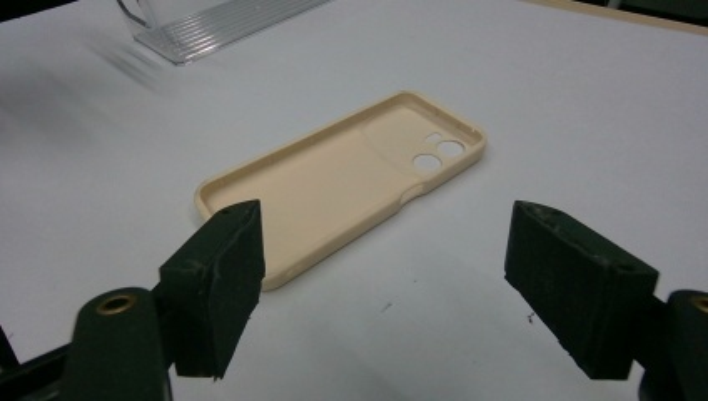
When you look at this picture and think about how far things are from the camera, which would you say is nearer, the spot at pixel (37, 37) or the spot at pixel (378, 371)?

The spot at pixel (378, 371).

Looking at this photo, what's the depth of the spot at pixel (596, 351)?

Approximately 7.1 centimetres.

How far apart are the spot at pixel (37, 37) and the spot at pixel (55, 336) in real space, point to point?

Approximately 36.9 centimetres.

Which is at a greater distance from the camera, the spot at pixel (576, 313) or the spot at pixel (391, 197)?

The spot at pixel (391, 197).

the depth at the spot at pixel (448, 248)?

Approximately 18.6 centimetres.

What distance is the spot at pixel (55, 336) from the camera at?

Approximately 16.2 centimetres.

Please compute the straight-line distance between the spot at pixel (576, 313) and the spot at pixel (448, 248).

Approximately 11.1 centimetres.

